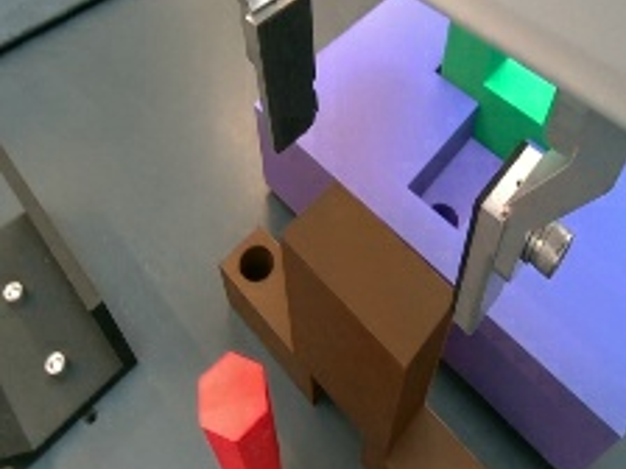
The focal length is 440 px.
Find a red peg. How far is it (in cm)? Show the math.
Location: (236, 400)
Edge pixels: (209, 445), (275, 433)
Size in the image = √((275 − 209)² + (445 − 433)²) = 67 px
Actual size ≈ 2.1 cm
Distance = focal length × actual size ÷ size in the image = 440 × 2.1 ÷ 67 = 13.8 cm
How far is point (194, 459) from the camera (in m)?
0.224
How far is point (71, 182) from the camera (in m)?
0.301
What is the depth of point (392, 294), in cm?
15.1
